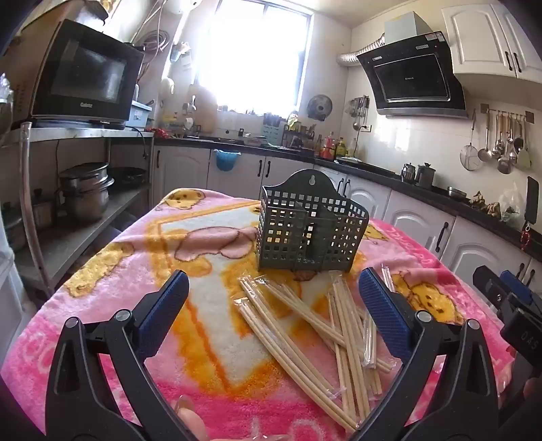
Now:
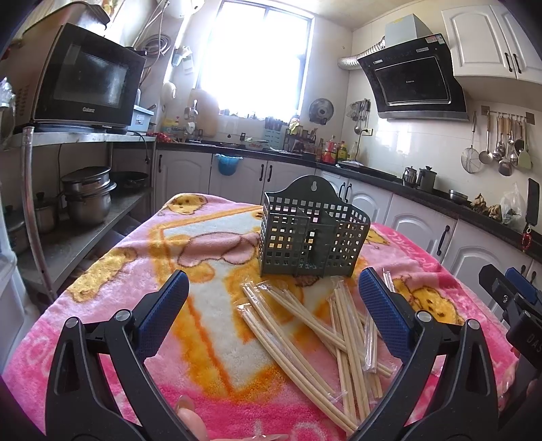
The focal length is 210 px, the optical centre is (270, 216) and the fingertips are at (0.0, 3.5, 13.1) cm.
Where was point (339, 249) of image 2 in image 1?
[337, 244]
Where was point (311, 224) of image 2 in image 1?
[310, 218]
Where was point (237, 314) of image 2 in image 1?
[234, 309]
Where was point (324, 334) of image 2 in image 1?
[323, 329]
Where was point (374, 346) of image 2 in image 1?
[373, 341]
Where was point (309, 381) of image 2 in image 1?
[307, 376]
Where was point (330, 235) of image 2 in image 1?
[328, 230]
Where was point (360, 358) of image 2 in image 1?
[359, 353]
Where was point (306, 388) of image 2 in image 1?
[304, 384]
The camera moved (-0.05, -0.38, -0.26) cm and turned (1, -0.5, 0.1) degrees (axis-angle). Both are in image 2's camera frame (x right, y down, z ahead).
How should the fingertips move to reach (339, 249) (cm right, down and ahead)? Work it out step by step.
In image 1: (337, 244)
Lens distortion: small
With the camera's turn undone = (337, 244) rotated by (-1, 0.5, -0.1) degrees = (339, 248)
Disparity in y = 248 − 249 = -1 px, too small to triangulate
Estimated depth ≈ 34.2 cm
Right of the camera ≈ 11.8 cm
Down from the camera ≈ 5.7 cm
From the fingertips = (right, down, depth) − fingertips = (11.8, 5.7, 34.2) − (0.0, 3.5, 13.1) = (11.8, 2.2, 21.1) cm
If I closed now, would that point be between the fingertips? no
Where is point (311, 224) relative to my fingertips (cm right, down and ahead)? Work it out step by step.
In image 1: (310, 218)
Lens distortion: small
With the camera's turn undone = (310, 218) rotated by (-1, 0.5, -0.1) degrees = (312, 222)
Disparity in y = 222 − 224 = -2 px, too small to triangulate
Estimated depth ≈ 31.3 cm
Right of the camera ≈ 6.3 cm
Down from the camera ≈ 1.2 cm
From the fingertips = (right, down, depth) − fingertips = (6.3, 1.2, 31.3) − (0.0, 3.5, 13.1) = (6.3, -2.3, 18.2) cm
If I closed now, would that point be between the fingertips? no
